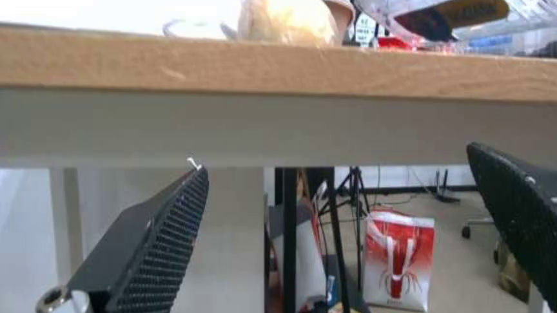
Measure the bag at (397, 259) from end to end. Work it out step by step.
Real size ≈ 29.2 cm
Endpoints: (363, 256), (431, 262)
Size in pixels = √((431 − 363)² + (262 − 256)²) = 68 px
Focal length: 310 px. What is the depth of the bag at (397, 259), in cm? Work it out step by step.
Depth = focal length × real size / size in pixels = 310 × 29.2 / 68 = 133.1 cm
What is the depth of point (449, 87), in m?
0.182
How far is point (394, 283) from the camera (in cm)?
135.6
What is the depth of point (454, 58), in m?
0.182
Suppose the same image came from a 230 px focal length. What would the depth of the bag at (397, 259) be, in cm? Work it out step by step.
Depth = focal length × real size / size in pixels = 230 × 29.2 / 68 = 98.8 cm
